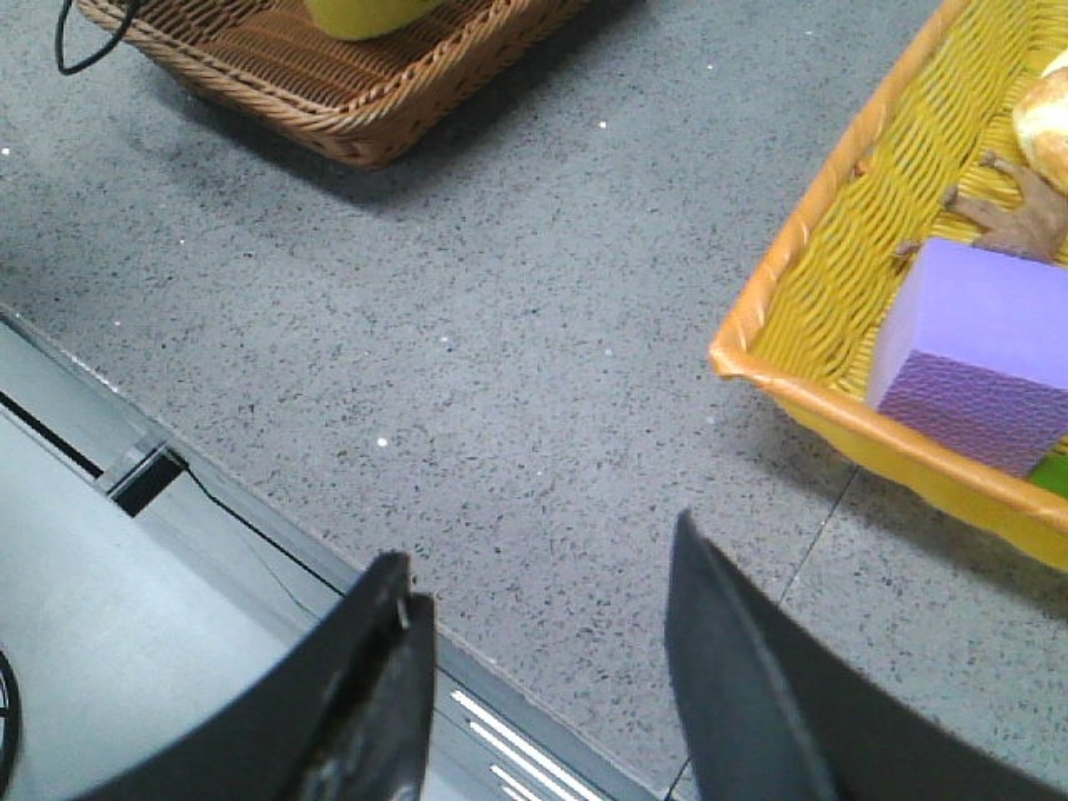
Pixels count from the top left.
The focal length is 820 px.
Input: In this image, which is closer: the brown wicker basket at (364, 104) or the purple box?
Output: The purple box
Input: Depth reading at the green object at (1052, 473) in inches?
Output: 12.0 inches
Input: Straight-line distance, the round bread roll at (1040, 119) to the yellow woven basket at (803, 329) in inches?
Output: 7.6 inches
